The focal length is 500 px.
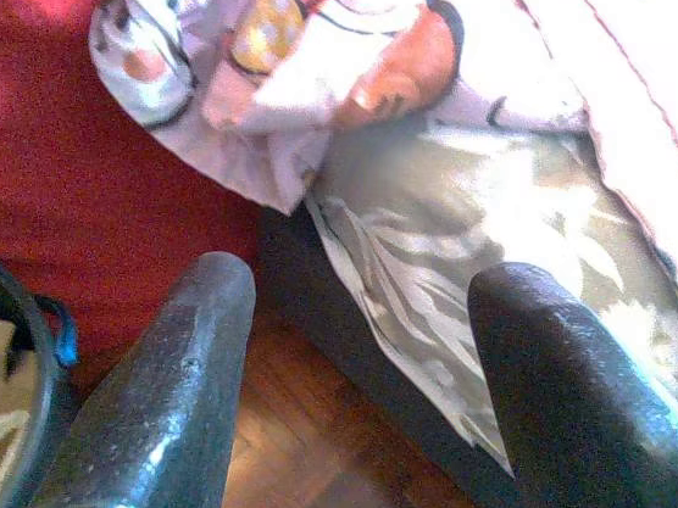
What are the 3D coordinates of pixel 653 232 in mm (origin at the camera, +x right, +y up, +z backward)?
(188, 13, -296)

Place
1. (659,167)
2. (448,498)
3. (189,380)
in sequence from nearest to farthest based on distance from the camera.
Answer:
(189,380)
(659,167)
(448,498)

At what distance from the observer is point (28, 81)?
0.346m

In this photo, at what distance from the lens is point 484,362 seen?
0.325ft

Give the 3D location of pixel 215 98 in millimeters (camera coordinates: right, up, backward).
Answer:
(-86, 108, -338)

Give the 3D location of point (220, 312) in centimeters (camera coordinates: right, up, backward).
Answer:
(-1.9, -0.9, -7.7)

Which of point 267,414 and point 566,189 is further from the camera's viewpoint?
point 267,414

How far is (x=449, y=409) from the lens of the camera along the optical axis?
456mm

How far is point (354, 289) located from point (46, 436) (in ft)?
0.874

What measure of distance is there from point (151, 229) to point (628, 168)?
1.413 ft

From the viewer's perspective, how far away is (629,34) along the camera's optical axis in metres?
0.343

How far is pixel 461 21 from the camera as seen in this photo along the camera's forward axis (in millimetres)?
306

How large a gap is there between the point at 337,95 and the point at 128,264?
33.8cm

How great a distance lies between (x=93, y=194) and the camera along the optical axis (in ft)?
1.451

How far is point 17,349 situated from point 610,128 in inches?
20.81

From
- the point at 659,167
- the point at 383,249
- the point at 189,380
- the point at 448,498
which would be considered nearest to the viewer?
the point at 189,380

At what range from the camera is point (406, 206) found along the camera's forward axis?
356mm

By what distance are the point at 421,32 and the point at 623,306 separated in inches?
8.24

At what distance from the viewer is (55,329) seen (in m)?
0.397

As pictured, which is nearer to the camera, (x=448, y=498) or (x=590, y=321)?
(x=590, y=321)

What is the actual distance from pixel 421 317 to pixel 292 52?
0.731ft

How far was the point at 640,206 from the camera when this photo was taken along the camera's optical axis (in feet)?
0.989

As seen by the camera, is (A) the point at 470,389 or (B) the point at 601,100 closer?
(B) the point at 601,100
